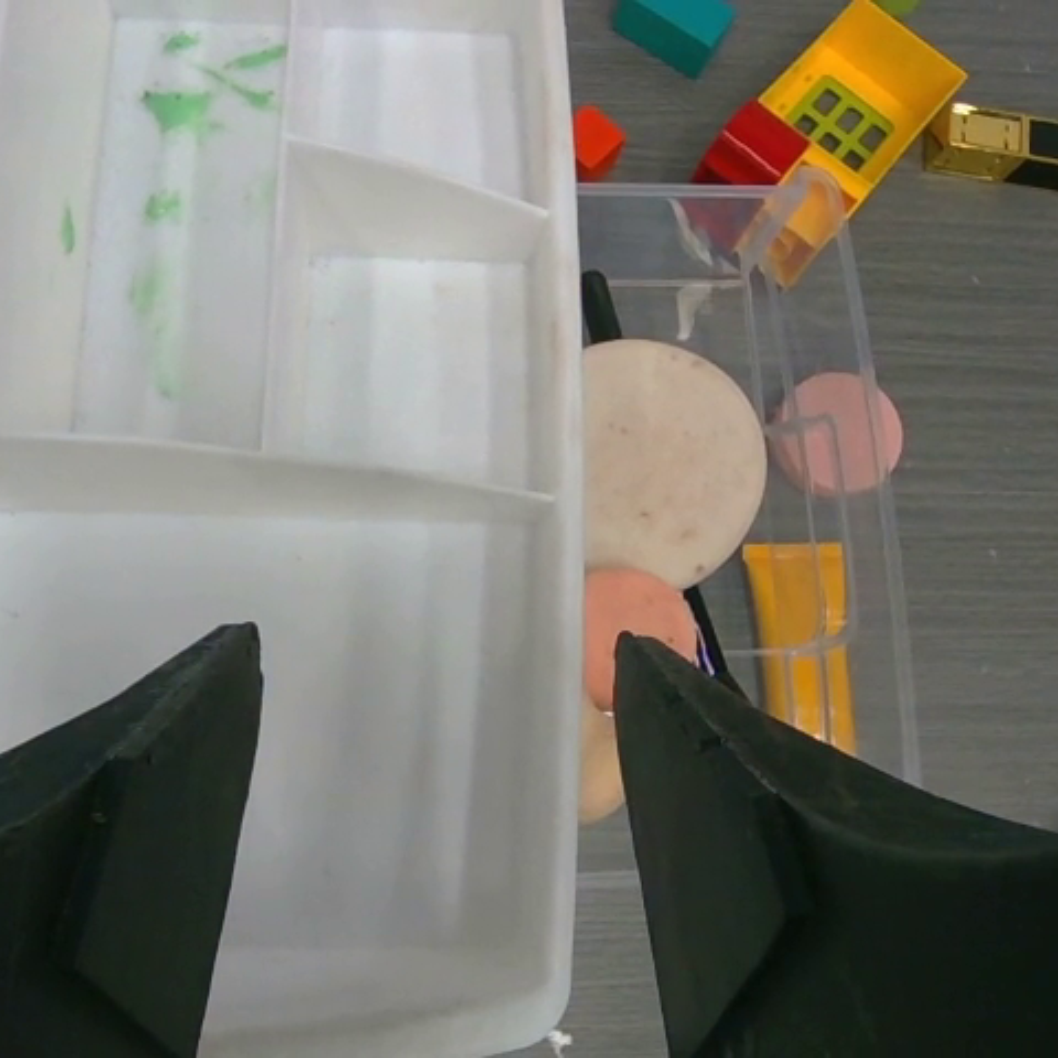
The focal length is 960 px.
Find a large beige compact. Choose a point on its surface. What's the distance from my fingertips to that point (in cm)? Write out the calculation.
Where the fingertips would meet: pixel (434, 649), depth ~ 14.9 cm
Large beige compact: pixel (673, 428), depth ~ 31.9 cm
Forward = object depth - fingertip depth = 31.9 - 14.9 = 17.0 cm
Right of the fingertips ~ 7.7 cm
Down from the fingertips ~ -5.4 cm
Distance = sqrt(forward**2 + right**2 + down**2) = sqrt(17.0**2 + 7.7**2 + (-5.4)**2) = 19.4 cm
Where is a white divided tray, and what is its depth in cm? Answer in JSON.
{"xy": [49, 362], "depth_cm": 19.6}
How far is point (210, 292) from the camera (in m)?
0.216
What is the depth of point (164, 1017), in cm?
9.8
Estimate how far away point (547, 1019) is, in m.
0.164
